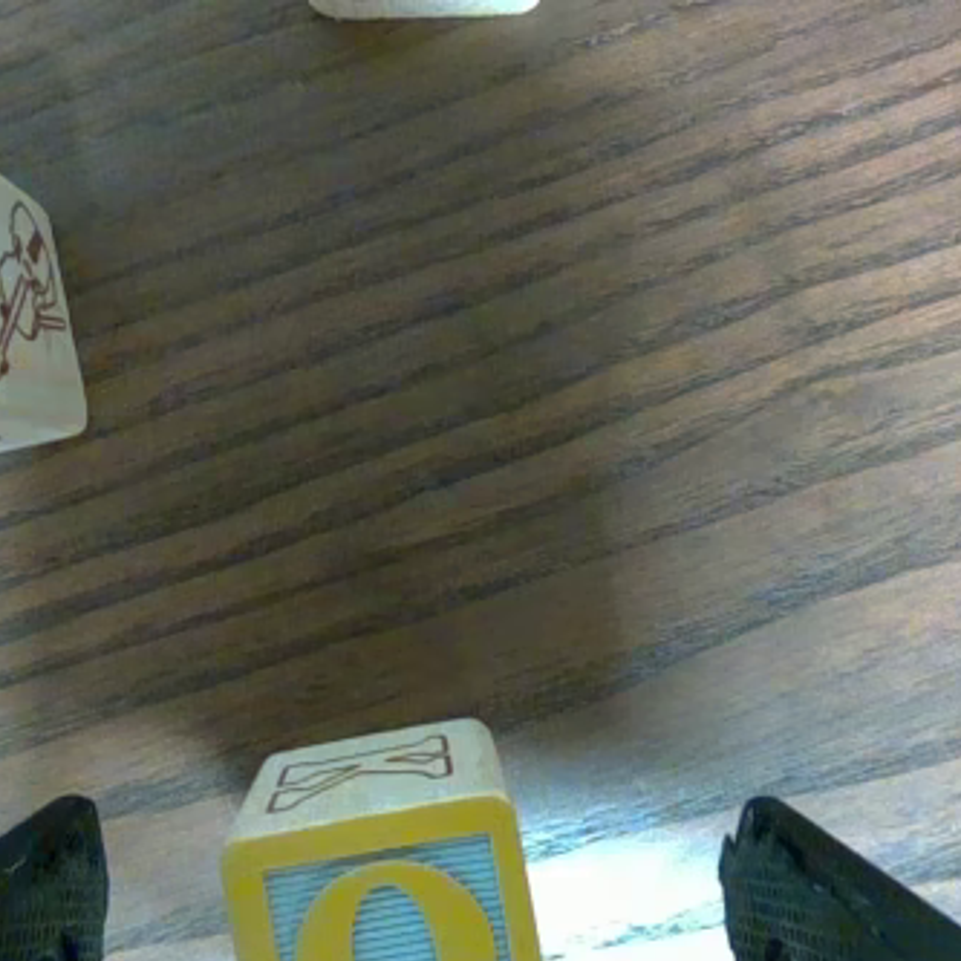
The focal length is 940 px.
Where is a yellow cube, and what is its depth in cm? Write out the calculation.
Location: (373, 861)
Edge pixels: (231, 924), (524, 874)
Size in pixels = sqrt((524 - 231)^2 + (924 - 874)^2) = 297 px
True size: about 2.9 cm
Depth = focal length * true size / size in pixels = 940 * 2.9 / 297 = 9.2 cm
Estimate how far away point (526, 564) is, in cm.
12.1
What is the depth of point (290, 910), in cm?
9.1
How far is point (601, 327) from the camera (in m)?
0.120
